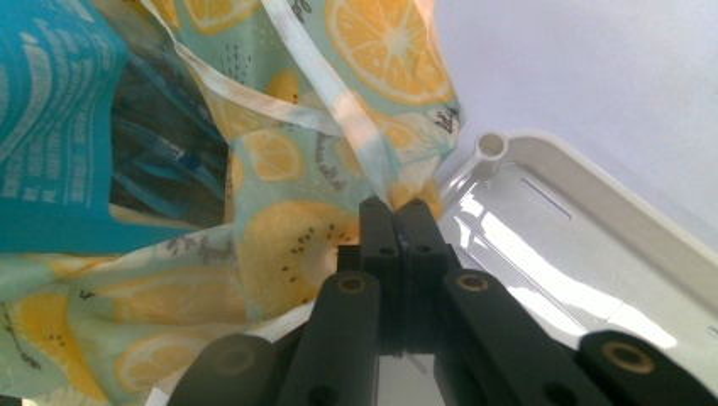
What distance separates the blue packet located at x=49, y=102 from the camera in cm? Reply in plain English.

The blue packet located at x=49, y=102 appears at a camera distance of 8.8 centimeters.

Does the point at x=500, y=53 or the bag located at x=280, y=246 sit farther from the camera? Reply in plain English.

Between the point at x=500, y=53 and the bag located at x=280, y=246, the more distant from the lens is the point at x=500, y=53.

Guess how far the point at x=659, y=127 is from the lens. Give it in cm. Reply in plain English.

The camera is separated from the point at x=659, y=127 by 20.8 centimeters.

closer to camera: the point at x=332, y=364 or the point at x=310, y=180? Reply in plain English.

Between the point at x=332, y=364 and the point at x=310, y=180, the one more in the foreground is the point at x=332, y=364.

What's farther from the viewpoint: the point at x=351, y=317 or the point at x=634, y=120? Reply in plain English.

Between the point at x=351, y=317 and the point at x=634, y=120, the more distant from the lens is the point at x=634, y=120.

In this picture, how far from the camera is the point at x=259, y=197 in cm? Reply in plain English.

The depth at the point at x=259, y=197 is 10.8 centimeters.

Estimate how far the blue packet located at x=49, y=102 lies from the point at x=351, y=317 in the physical scene. Give it in cm. Reply in plain English.

distance from the point at x=351, y=317 to the blue packet located at x=49, y=102 is roughly 8.9 centimeters

